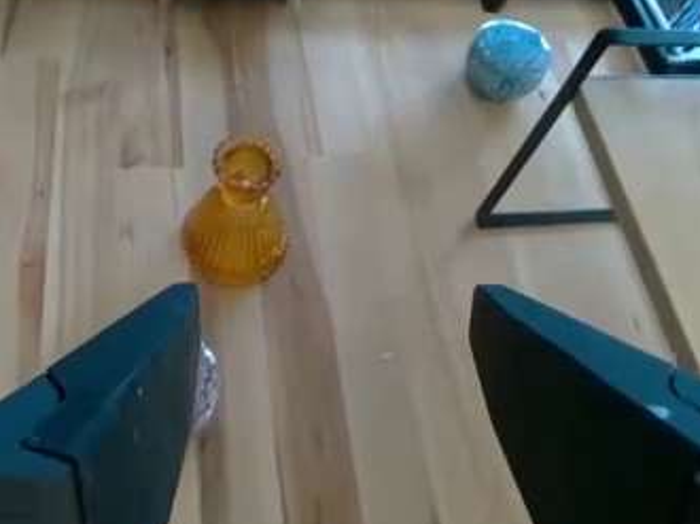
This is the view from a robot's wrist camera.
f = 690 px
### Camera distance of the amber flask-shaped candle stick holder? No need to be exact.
419 mm.

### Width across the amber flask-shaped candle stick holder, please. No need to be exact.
56 mm.

